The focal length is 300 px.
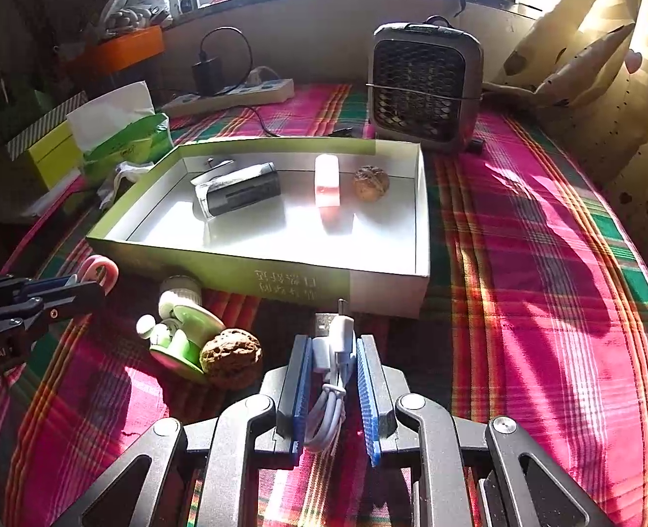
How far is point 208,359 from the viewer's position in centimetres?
12.8

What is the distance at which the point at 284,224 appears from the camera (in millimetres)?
221

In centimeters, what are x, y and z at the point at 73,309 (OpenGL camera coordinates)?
(-13.9, -2.5, -12.4)

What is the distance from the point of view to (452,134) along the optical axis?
25.6 cm

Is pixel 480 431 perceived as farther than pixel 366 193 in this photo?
No

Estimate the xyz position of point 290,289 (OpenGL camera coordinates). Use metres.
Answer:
(-0.018, -0.014, -0.162)

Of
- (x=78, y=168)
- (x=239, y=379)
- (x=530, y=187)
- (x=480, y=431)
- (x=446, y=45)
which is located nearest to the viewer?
(x=480, y=431)

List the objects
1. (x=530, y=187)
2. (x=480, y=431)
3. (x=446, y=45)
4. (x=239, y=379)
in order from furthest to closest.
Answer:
(x=530, y=187)
(x=446, y=45)
(x=239, y=379)
(x=480, y=431)

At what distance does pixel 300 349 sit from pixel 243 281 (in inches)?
2.93

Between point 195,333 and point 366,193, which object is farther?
point 366,193

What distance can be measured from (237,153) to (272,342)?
0.194 meters

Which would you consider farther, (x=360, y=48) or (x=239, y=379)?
(x=360, y=48)

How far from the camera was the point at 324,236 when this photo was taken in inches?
8.23

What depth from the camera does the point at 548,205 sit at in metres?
0.222

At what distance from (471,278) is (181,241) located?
212 millimetres

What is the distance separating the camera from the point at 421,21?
0.421m

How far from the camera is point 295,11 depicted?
455mm

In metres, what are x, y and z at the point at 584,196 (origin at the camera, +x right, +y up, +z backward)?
(0.286, 0.076, -0.234)

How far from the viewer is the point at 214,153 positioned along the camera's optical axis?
275mm

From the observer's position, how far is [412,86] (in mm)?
247

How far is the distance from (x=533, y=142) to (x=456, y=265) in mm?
303

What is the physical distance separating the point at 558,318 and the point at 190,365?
0.213 metres

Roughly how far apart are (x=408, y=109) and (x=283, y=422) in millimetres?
292
